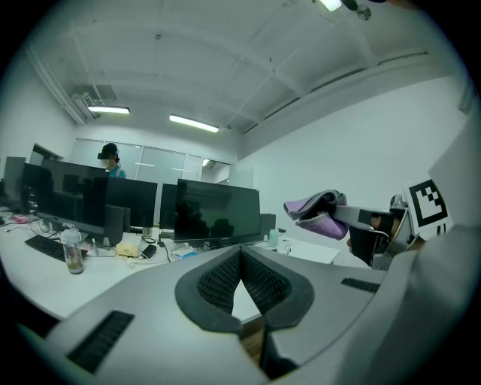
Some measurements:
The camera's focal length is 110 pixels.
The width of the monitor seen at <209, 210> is 36.7 cm.
